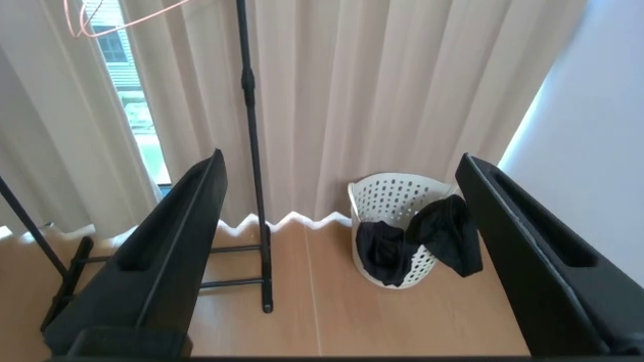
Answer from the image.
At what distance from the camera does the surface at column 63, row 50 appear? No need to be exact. I'd say 95 centimeters.
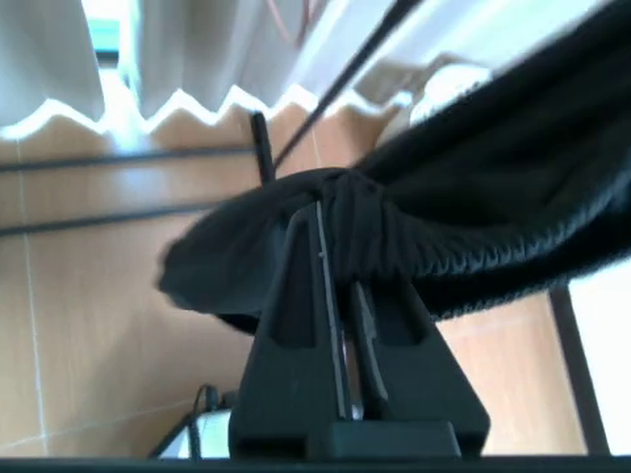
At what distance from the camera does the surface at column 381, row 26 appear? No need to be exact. I'd say 65 centimeters.
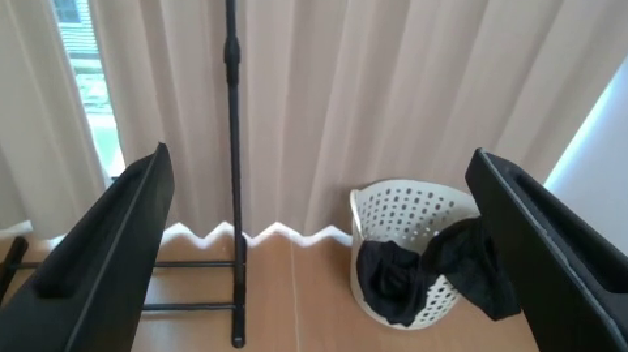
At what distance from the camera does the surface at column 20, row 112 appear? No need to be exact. I'd say 112 centimeters.
